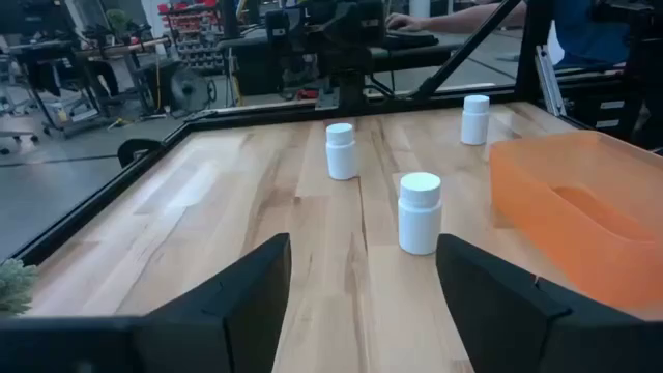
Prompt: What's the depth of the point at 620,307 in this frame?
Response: The depth is 251 mm.

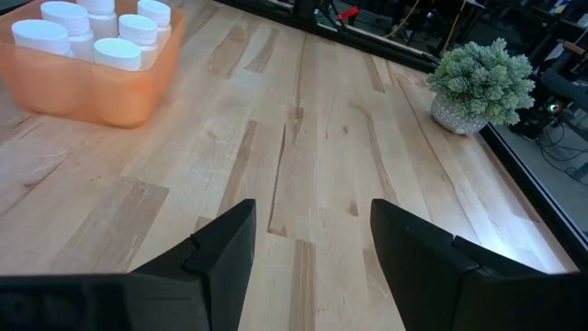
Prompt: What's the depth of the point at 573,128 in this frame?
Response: The depth is 3108 mm.

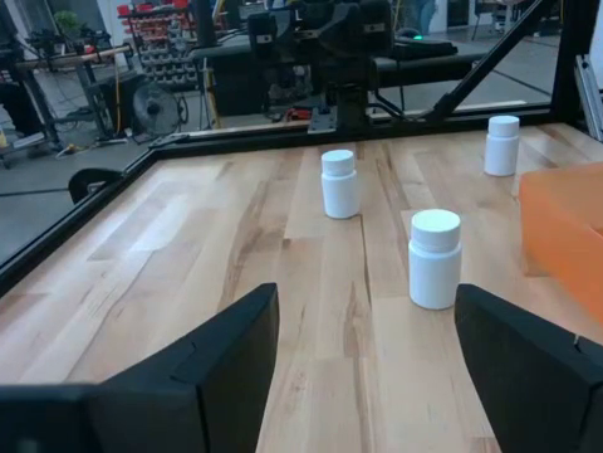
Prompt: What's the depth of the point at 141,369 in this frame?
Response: The depth is 64 mm.

